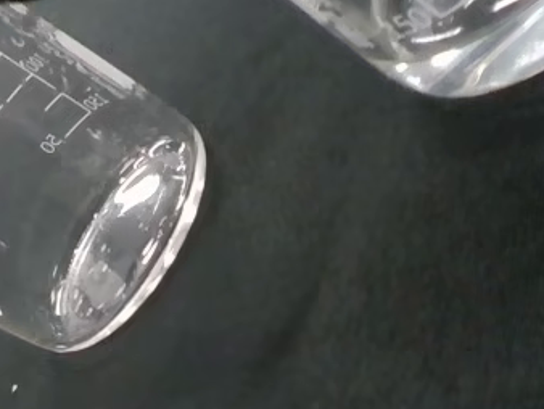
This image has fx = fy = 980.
closer one? the point at (335, 87) / the point at (420, 137)
Answer in a sentence.
From the camera's viewpoint, the closer of the point at (335, 87) and the point at (420, 137) is the point at (420, 137).
How far back from the lens is the point at (65, 206)? Answer in a sentence.
As far as I can tell, the point at (65, 206) is 199 mm from the camera.
More than 600 mm between the camera and the point at (189, 71)?
No
Tell me if the point at (169, 268) is beyond 90 mm from the camera.
Yes
Report the depth value at the point at (115, 272). Answer in a sentence.
The estimated depth of the point at (115, 272) from the camera is 201 mm.
